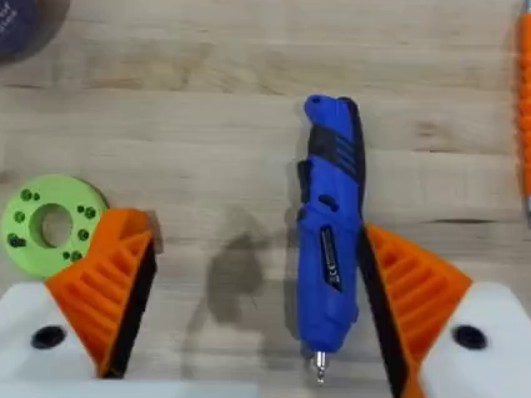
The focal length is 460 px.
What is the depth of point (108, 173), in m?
0.406
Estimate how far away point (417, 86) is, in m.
0.402
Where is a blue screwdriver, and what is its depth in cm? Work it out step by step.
Pixel: (332, 167)
Opposite edges: (329, 353), (332, 98)
Size in the image = √((332 − 329)² + (353 − 98)²) = 255 px
True size ≈ 20.0 cm
Distance = focal length × true size ÷ size in the image = 460 × 20.0 ÷ 255 = 36.1 cm
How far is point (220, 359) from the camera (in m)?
0.387
